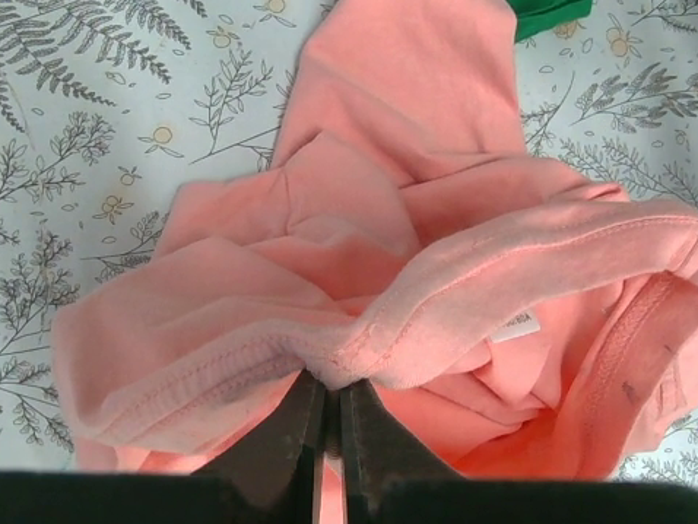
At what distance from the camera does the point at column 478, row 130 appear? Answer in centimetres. About 31.6 centimetres.
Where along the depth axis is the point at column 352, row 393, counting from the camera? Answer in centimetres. About 11.6 centimetres.
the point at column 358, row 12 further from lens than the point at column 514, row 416 Yep.
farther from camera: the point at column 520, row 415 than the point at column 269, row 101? Nope.
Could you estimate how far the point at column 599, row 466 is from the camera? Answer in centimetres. About 23.0 centimetres.
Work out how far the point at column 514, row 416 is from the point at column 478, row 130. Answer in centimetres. About 15.5 centimetres.
